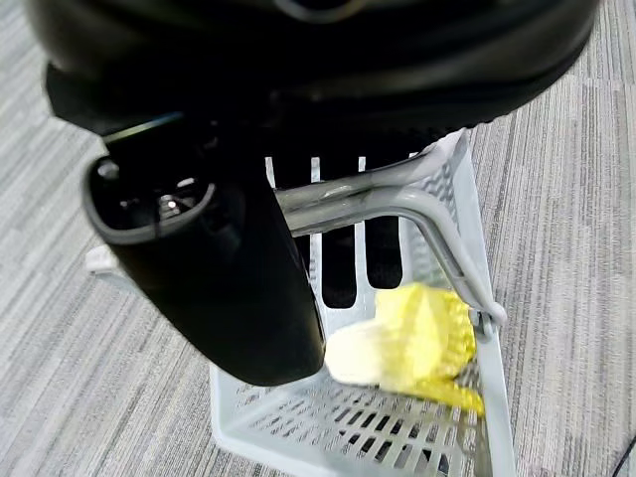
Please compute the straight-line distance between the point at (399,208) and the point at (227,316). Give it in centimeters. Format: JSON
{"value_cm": 5.9}

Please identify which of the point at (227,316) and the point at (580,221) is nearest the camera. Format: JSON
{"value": "point at (227,316)"}

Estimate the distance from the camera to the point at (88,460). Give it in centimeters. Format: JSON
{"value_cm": 59.3}

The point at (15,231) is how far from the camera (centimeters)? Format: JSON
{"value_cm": 93.7}

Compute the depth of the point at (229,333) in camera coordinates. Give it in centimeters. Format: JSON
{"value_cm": 7.1}

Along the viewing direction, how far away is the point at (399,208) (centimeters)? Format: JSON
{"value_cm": 9.2}

